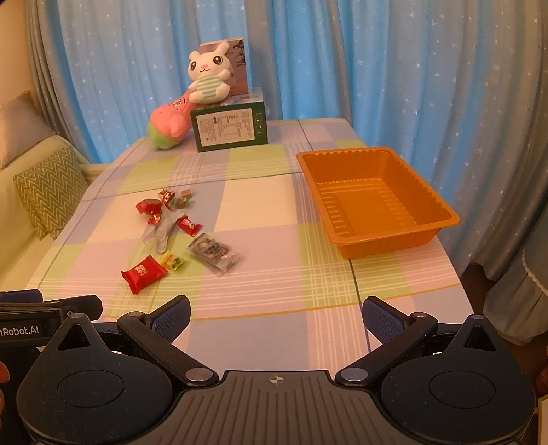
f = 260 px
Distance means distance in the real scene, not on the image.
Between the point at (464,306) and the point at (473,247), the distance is 39.9 inches.
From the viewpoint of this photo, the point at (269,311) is 13.0 inches away.
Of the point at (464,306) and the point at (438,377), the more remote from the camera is the point at (464,306).
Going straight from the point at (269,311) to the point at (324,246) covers 5.7 inches.
